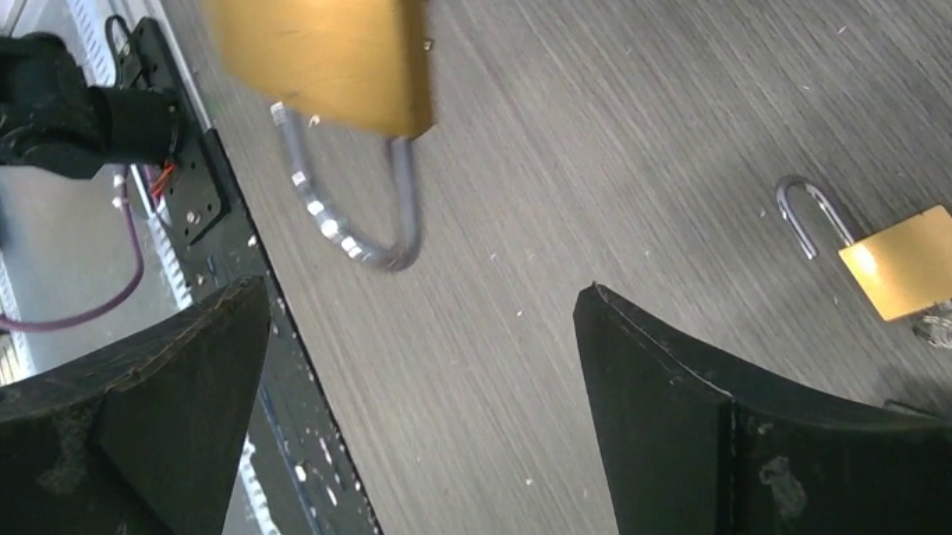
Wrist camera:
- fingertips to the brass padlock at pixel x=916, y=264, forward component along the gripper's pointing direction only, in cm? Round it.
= 5
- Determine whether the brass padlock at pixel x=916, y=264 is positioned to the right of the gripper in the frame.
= yes
